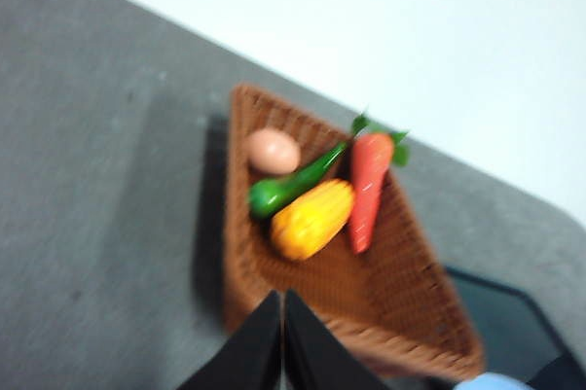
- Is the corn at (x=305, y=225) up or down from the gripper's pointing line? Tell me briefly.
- It's down.
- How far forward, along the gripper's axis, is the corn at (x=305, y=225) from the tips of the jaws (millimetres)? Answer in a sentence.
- The along-axis distance from the fingertips to the corn at (x=305, y=225) works out to 197 mm.
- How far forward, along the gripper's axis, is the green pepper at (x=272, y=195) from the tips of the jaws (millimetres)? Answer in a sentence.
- The along-axis distance from the fingertips to the green pepper at (x=272, y=195) works out to 231 mm.
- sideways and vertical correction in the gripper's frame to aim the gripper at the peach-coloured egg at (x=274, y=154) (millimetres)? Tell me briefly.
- Shift 9 mm to the left and 39 mm down.
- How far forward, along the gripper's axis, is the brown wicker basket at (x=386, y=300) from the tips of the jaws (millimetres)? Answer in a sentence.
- The along-axis distance from the fingertips to the brown wicker basket at (x=386, y=300) works out to 213 mm.
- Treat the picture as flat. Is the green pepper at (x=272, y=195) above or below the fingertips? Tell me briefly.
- In the picture, the green pepper at (x=272, y=195) is above the fingertips.
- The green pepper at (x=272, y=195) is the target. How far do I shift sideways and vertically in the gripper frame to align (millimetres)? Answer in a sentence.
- Move the gripper 10 mm to the left and 54 mm down.
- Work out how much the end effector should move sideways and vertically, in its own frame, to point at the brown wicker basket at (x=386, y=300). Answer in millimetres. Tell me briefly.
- Move 86 mm to the right and 141 mm down.
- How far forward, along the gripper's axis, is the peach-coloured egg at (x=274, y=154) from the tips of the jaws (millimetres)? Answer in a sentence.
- The along-axis distance from the fingertips to the peach-coloured egg at (x=274, y=154) works out to 305 mm.
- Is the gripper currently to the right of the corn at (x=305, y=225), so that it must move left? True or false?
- False.
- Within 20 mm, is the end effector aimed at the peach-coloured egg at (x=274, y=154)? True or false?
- False.
